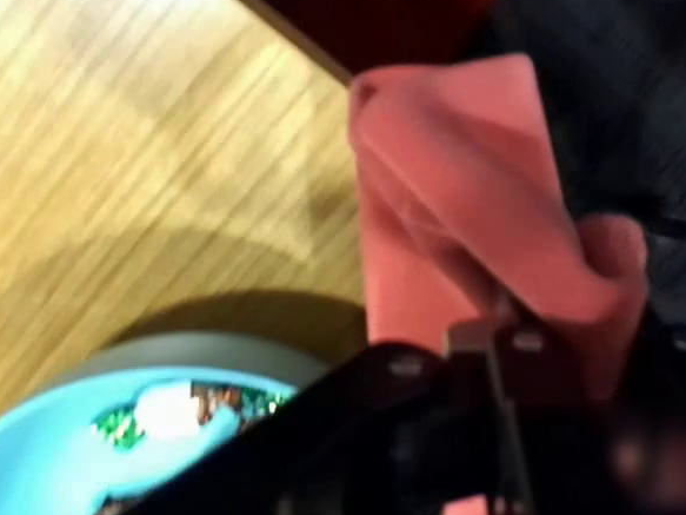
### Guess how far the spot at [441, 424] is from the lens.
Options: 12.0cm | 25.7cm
12.0cm

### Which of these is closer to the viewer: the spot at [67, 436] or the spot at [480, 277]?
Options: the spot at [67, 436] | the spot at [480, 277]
the spot at [480, 277]

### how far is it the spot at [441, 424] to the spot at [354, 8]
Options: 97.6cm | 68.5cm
97.6cm

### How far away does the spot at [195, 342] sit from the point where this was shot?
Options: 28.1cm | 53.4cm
28.1cm

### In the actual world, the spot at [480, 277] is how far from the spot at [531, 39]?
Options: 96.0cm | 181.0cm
96.0cm

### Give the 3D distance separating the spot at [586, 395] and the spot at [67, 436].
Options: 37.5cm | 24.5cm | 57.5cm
24.5cm

